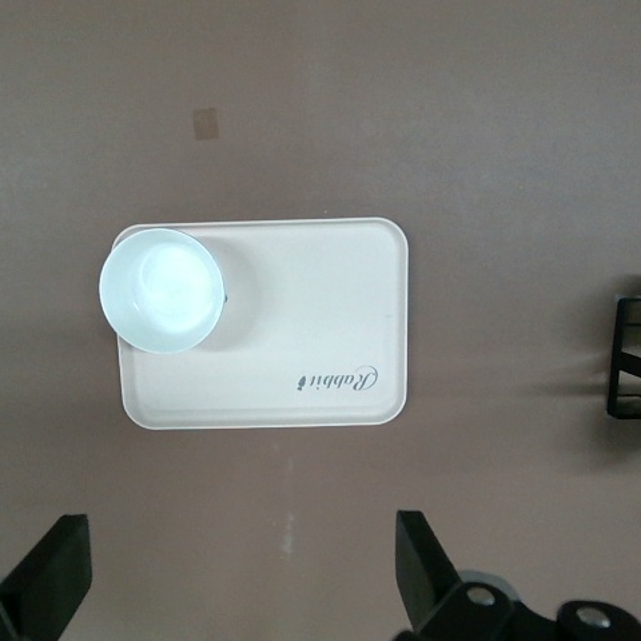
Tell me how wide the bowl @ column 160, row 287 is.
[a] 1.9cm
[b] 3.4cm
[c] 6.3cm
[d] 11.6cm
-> d
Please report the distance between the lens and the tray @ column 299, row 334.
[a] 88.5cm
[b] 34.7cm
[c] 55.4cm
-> c
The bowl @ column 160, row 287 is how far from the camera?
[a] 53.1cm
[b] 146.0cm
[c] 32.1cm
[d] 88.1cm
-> a
